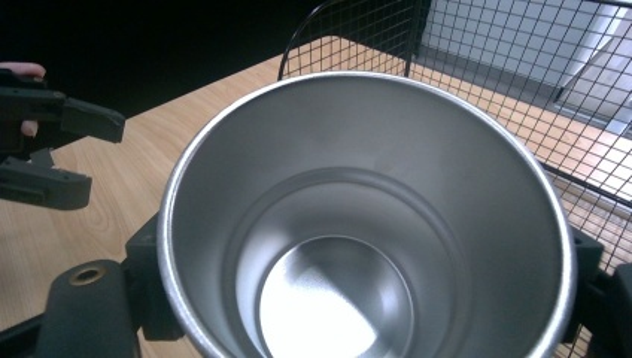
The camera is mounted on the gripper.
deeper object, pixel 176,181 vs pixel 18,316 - Pixel 18,316
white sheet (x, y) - Can't see any white sheet
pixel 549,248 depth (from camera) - 6.5 cm
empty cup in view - YES
